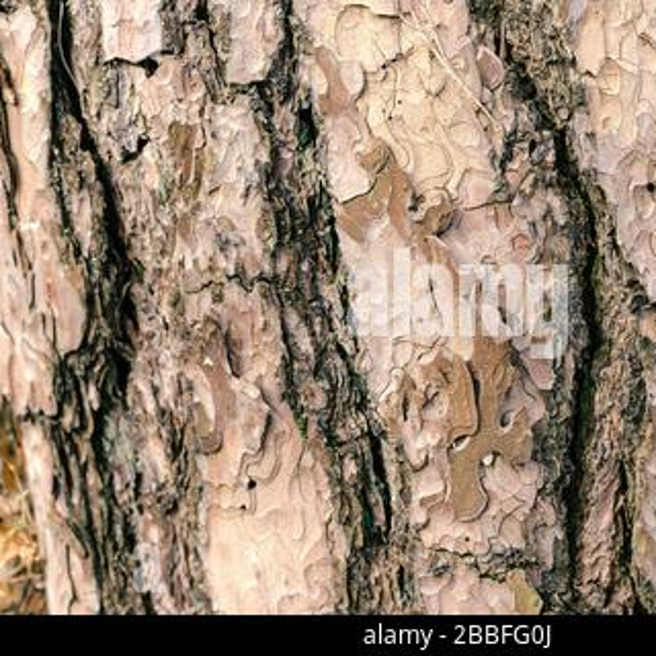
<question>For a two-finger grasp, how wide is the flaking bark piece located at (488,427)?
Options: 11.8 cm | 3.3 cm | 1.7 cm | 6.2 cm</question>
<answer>3.3 cm</answer>
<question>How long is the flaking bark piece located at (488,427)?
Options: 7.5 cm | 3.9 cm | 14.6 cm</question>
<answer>7.5 cm</answer>
